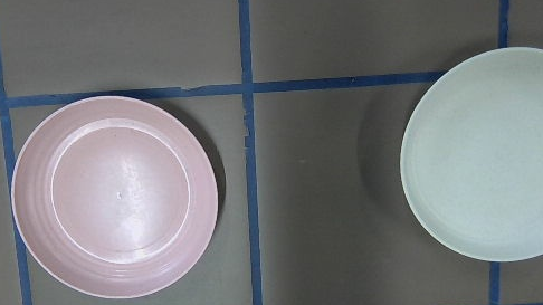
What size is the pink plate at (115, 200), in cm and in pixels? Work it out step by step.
Physical size: about 20.2 cm
Edges: (11, 197), (217, 197)
Apparent size = 217 - 11 = 206 px
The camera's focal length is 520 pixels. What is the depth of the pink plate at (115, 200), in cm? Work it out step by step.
Depth = focal length * physical size / apparent size = 520 * 20.2 / 206 = 51.0 cm
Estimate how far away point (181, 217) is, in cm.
52.8
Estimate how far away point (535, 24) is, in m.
0.48
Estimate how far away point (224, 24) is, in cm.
49.6
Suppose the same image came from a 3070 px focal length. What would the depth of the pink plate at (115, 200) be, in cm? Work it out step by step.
Depth = focal length * physical size / apparent size = 3070 * 20.2 / 206 = 301.0 cm
